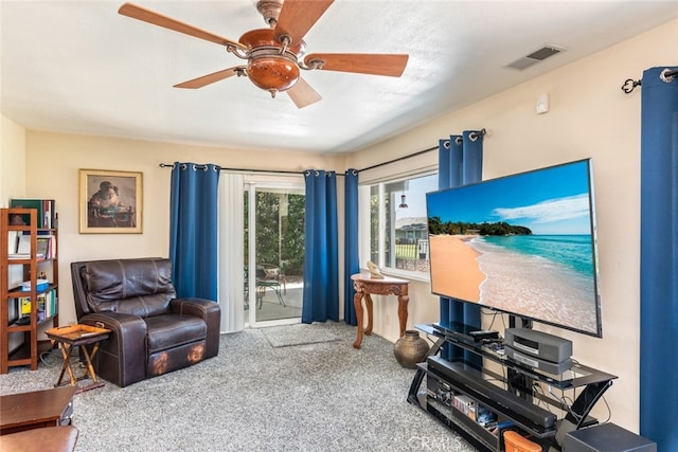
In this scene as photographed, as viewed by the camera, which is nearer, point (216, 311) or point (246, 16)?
point (246, 16)

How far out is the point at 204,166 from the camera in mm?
4570

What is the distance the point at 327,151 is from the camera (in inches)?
205

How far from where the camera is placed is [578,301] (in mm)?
1899

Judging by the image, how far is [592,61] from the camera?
2.24 metres

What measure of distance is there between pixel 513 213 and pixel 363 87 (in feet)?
4.57

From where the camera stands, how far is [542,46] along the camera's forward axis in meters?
2.13

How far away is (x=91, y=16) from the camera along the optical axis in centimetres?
182

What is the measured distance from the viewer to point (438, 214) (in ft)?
9.61

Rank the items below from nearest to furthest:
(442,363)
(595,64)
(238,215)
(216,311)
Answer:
(595,64)
(442,363)
(216,311)
(238,215)

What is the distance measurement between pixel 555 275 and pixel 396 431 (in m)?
1.42

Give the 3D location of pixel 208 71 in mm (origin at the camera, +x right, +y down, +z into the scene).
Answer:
(-873, -1032, 2484)

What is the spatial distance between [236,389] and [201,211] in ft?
7.57

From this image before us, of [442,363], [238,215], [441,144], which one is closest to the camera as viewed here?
[442,363]

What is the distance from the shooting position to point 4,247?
3.32 metres

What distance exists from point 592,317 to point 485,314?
1.12 m

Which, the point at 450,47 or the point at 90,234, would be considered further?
the point at 90,234

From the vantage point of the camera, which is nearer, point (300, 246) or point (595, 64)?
point (595, 64)

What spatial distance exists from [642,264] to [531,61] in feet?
4.44

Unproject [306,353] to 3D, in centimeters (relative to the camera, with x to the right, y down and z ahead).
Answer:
(-34, 135, 395)

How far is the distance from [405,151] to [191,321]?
2.82m

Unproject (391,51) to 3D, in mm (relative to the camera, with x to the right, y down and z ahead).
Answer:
(312, -1039, 2213)

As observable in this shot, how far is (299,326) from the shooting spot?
4.99 m
